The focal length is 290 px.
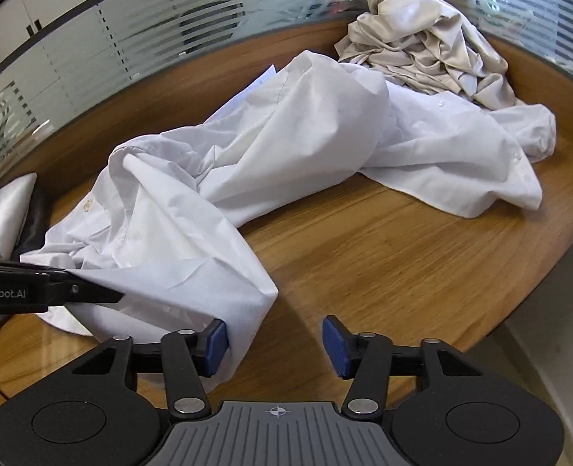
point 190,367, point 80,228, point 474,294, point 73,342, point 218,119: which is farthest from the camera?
point 218,119

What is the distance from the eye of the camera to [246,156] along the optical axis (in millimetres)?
334

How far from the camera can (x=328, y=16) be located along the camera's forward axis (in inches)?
21.41

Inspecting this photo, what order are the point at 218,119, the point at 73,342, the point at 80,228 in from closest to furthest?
the point at 73,342 → the point at 80,228 → the point at 218,119

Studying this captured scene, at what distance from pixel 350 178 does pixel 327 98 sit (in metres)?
0.11

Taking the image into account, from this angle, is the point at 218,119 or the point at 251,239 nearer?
the point at 251,239

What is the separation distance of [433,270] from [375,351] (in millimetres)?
233

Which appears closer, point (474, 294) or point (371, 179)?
point (474, 294)

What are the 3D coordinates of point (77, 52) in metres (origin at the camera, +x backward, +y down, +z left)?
(-0.391, -0.375, 0.414)

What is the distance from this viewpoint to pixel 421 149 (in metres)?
0.34

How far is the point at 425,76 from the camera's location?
18.11 inches

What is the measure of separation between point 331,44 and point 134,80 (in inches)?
17.70

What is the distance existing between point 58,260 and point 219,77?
476mm

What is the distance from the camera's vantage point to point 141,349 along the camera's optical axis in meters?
0.08

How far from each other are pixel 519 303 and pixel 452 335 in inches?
3.78

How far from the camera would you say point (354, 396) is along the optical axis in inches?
2.35

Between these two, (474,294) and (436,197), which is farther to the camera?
(436,197)

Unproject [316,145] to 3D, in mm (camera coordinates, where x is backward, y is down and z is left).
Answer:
(-320, -99, -34)

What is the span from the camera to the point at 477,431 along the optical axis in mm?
41

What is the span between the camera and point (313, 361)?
24.6 cm

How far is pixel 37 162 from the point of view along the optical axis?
481mm

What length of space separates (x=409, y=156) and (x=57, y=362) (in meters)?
0.56

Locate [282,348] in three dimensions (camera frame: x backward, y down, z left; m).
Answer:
(-0.260, 0.109, 0.004)
